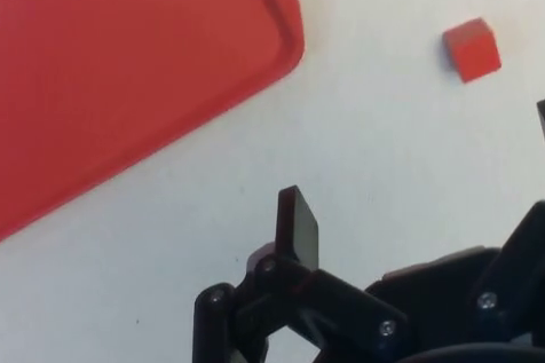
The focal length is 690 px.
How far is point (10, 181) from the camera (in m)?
0.536
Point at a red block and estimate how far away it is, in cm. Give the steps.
Position in the image: (473, 52)
Edges: (462, 24), (483, 74)
Size in the image = sqrt((483 - 462)^2 + (74 - 24)^2) = 54 px
Real size: about 3.7 cm
Distance = focal length * real size / size in the image = 690 * 3.7 / 54 = 47.3 cm
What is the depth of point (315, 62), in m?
0.499
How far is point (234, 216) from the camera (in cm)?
57.2
